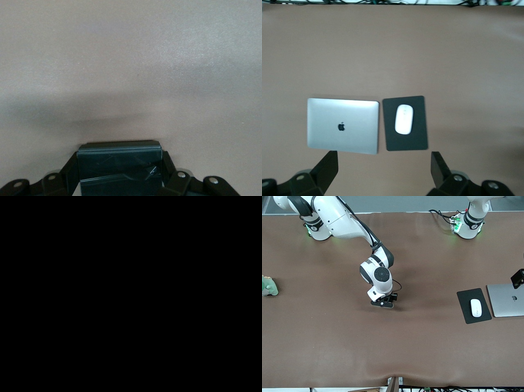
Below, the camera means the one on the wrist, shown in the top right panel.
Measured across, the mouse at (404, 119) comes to 0.064 metres.
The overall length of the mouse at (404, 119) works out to 0.111 metres.
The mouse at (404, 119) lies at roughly 0.590 metres from the camera.
